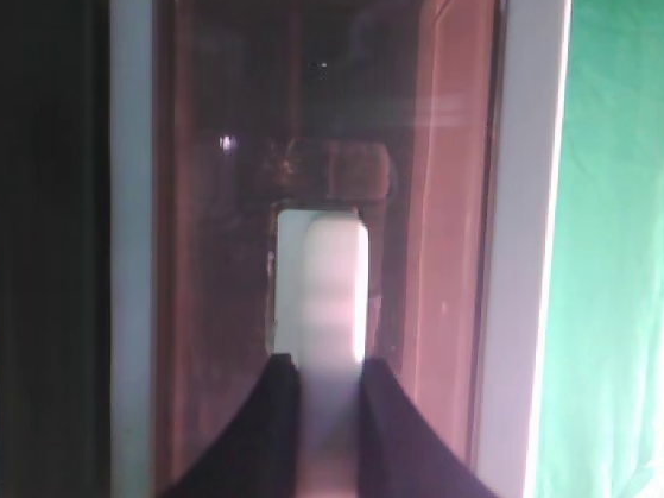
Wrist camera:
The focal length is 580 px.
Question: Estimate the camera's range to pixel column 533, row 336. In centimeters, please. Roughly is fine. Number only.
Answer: 14

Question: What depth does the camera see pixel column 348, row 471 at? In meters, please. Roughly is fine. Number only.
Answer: 0.11

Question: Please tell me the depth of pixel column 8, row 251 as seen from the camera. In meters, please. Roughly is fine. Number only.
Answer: 0.14

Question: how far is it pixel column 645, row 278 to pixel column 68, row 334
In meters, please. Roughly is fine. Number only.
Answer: 0.33

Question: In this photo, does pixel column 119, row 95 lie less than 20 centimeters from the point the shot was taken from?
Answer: yes

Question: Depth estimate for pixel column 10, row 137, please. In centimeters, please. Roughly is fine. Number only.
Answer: 13

